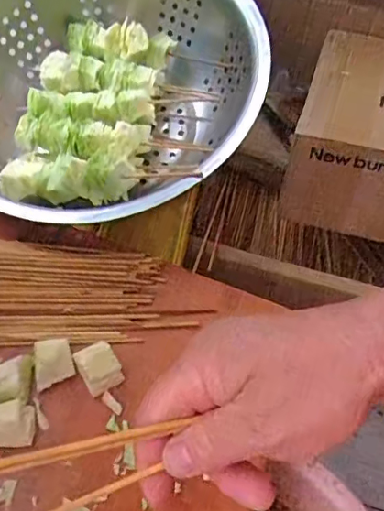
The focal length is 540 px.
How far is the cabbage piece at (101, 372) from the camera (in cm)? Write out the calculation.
Opposite edges: (88, 346), (112, 389)
Real size ≈ 4.1 cm
Size in pixels = sqrt((112 - 88)^2 + (389 - 346)^2) = 49 px
Distance = focal length * real size / size in pixels = 540 * 4.1 / 49 = 45.2 cm
